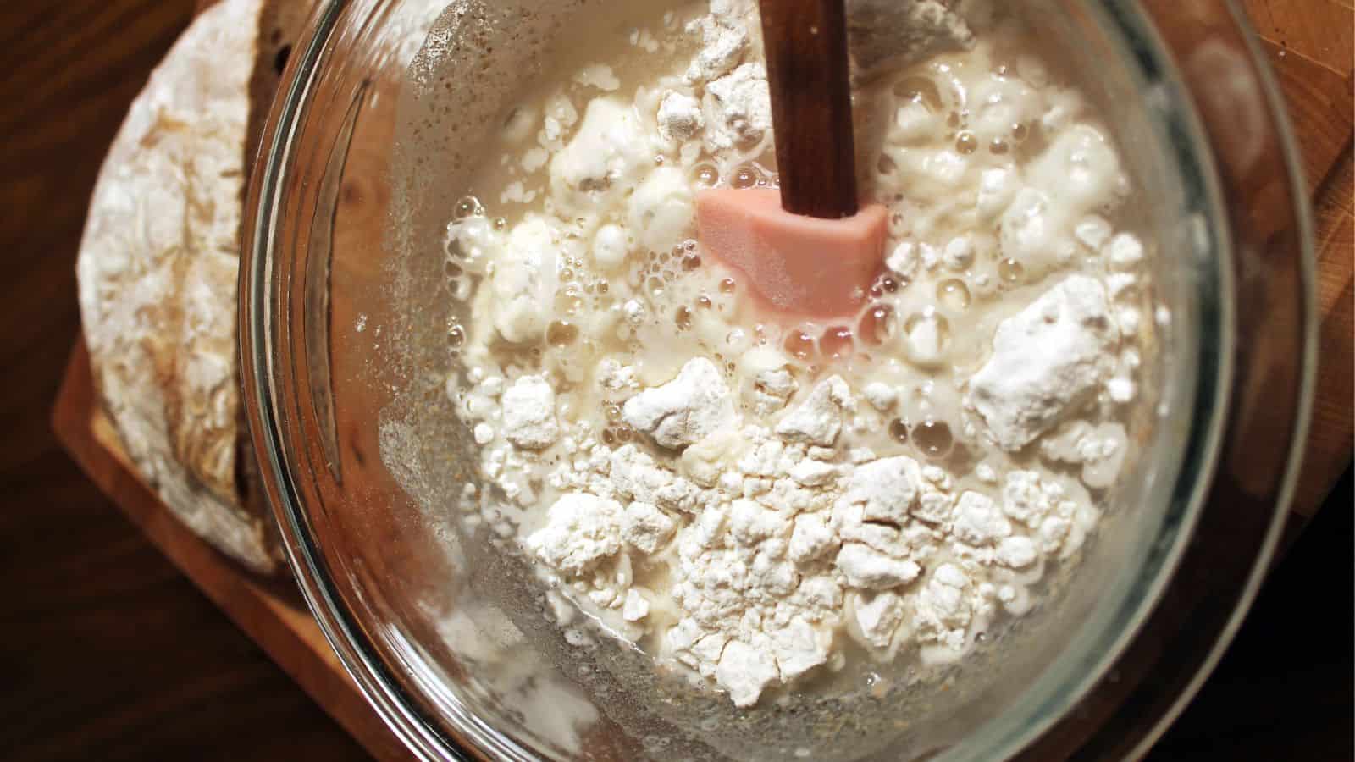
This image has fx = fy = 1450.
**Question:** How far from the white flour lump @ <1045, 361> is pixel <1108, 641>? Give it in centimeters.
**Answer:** Around 6.7 centimeters.

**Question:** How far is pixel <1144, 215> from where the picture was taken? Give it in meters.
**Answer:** Around 0.344 meters.

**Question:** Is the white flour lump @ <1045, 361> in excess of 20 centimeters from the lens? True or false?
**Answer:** True.

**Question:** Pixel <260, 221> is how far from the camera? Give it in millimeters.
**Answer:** Around 405 millimeters.

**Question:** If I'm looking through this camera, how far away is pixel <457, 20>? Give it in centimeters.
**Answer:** Around 41.0 centimeters.

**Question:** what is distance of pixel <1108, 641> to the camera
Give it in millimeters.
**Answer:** Around 338 millimeters.

